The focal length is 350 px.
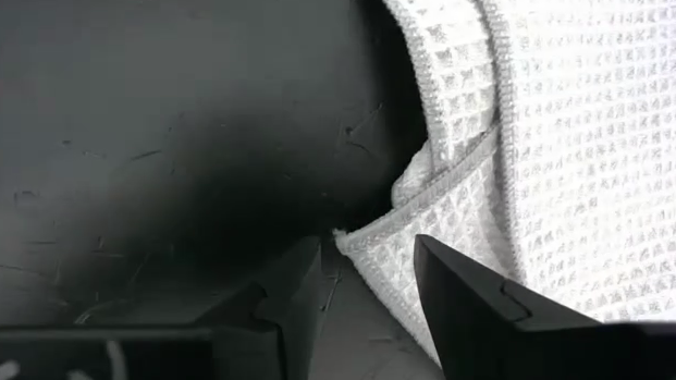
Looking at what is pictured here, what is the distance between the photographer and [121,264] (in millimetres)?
104

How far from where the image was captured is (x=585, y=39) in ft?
0.46

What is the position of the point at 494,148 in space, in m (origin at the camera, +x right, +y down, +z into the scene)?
(0.057, -0.015, 0.129)

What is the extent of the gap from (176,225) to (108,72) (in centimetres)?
4.8

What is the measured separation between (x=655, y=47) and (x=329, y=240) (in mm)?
171

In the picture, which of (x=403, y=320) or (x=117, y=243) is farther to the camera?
(x=403, y=320)

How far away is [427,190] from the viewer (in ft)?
0.39

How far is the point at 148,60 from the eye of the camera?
0.10 m

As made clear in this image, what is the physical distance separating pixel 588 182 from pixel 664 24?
82mm

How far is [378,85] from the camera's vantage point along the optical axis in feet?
0.41

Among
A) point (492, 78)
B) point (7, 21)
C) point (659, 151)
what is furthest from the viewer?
point (659, 151)

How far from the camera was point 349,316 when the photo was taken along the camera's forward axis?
130mm

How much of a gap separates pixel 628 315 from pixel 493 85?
0.13 meters

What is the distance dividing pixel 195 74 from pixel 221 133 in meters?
0.02

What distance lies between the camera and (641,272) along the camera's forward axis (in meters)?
0.17

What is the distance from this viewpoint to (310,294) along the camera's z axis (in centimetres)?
8.5

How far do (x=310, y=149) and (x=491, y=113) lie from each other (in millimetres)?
67

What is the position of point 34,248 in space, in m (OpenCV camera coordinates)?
(-0.085, 0.016, 0.097)

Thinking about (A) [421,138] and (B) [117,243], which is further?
(A) [421,138]

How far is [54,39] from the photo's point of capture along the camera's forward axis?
0.09m

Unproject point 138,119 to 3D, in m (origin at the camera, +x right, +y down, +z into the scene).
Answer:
(-0.058, -0.021, 0.103)

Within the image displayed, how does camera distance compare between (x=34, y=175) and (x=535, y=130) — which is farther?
(x=535, y=130)

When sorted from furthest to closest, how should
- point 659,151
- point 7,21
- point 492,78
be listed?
point 659,151 > point 492,78 > point 7,21
